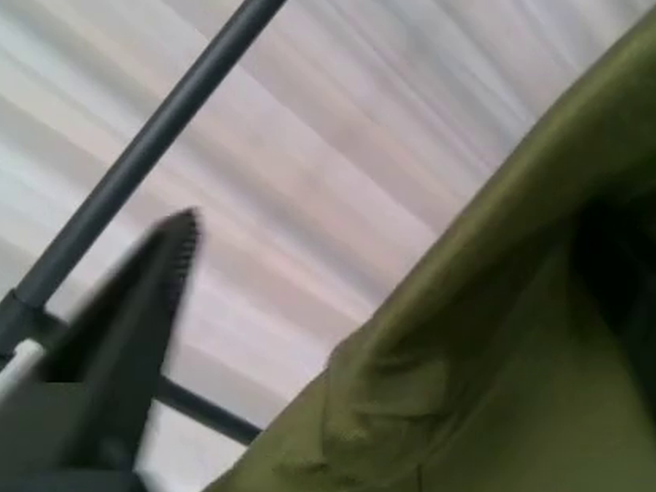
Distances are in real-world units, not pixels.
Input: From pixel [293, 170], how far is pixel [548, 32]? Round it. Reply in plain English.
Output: Pixel [293, 170] and pixel [548, 32] are 73 centimetres apart.
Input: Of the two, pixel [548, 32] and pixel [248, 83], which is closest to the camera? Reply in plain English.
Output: Between pixel [248, 83] and pixel [548, 32], the nearer to the camera turns out to be pixel [248, 83].
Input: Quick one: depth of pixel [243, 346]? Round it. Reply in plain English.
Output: Seen from the camera, pixel [243, 346] lies at a depth of 116 centimetres.
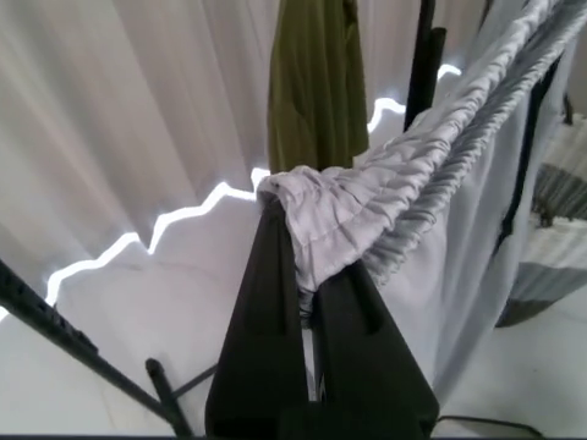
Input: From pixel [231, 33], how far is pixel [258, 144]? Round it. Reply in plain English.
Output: Pixel [231, 33] and pixel [258, 144] are 40 centimetres apart.
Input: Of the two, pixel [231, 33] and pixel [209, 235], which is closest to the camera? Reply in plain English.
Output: Between pixel [209, 235] and pixel [231, 33], the nearer to the camera turns out to be pixel [231, 33].
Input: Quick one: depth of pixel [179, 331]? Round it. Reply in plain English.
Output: Seen from the camera, pixel [179, 331] lies at a depth of 112 centimetres.
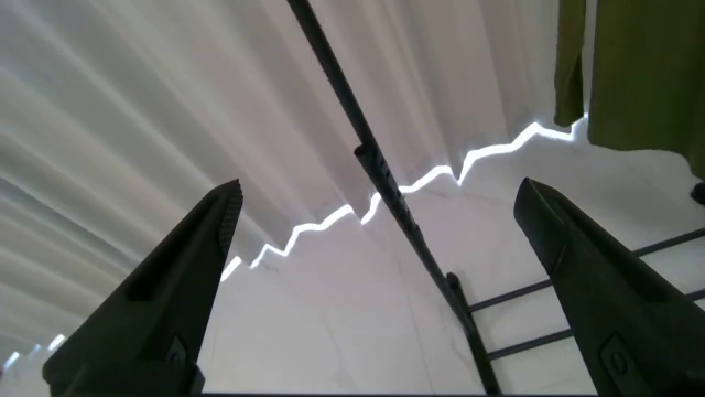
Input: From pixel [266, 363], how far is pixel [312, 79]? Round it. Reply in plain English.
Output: Pixel [266, 363] and pixel [312, 79] are 94 centimetres apart.
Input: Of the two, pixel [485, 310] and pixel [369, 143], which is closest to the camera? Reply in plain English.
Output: Between pixel [369, 143] and pixel [485, 310], the nearer to the camera turns out to be pixel [369, 143].
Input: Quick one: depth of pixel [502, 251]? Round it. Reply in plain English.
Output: Seen from the camera, pixel [502, 251] lies at a depth of 110 centimetres.
